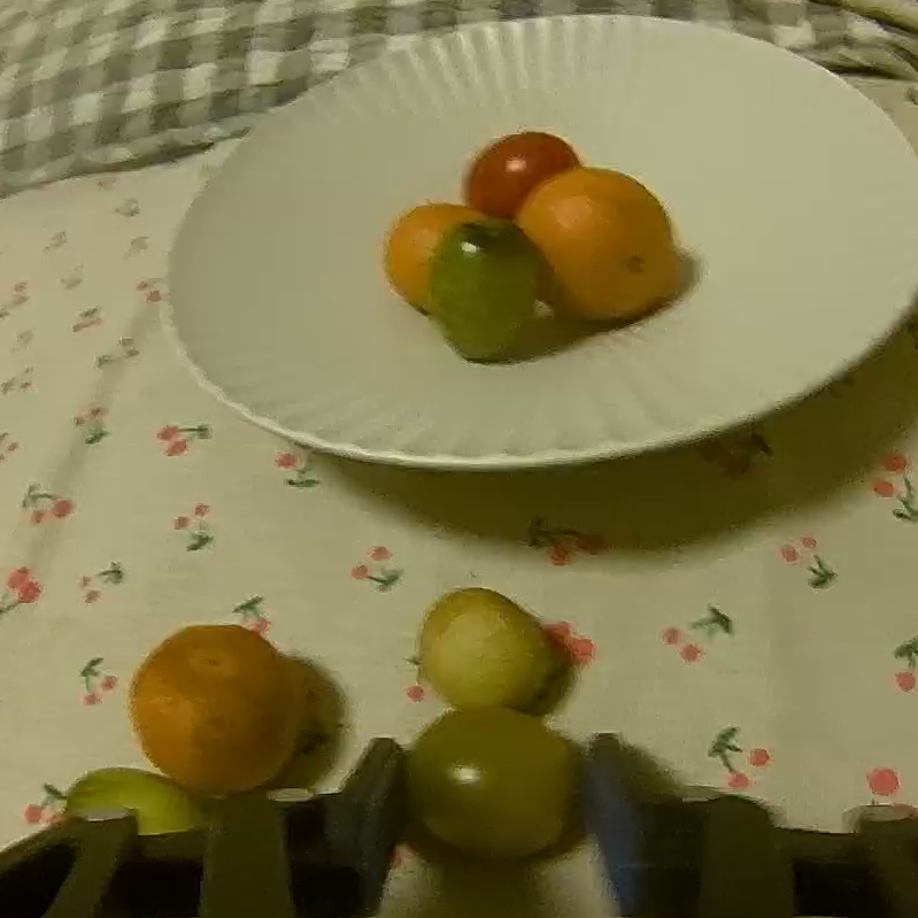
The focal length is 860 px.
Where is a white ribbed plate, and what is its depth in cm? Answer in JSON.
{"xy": [795, 195], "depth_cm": 22.2}
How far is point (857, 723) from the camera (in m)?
0.16
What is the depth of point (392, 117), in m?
0.27
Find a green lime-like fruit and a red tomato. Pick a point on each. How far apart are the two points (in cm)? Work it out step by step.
Green lime-like fruit: at (483, 274), depth ≈ 19.7 cm
Red tomato: at (514, 164), depth ≈ 22.6 cm
Offset across the image ≈ 4.5 cm
Depth offset = 22.6 − 19.7 = 2.9 cm
Distance = √(offset across the image² + depth offset²) = √(4.5² + 2.9²) = 5.4 cm
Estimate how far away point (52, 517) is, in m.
0.23
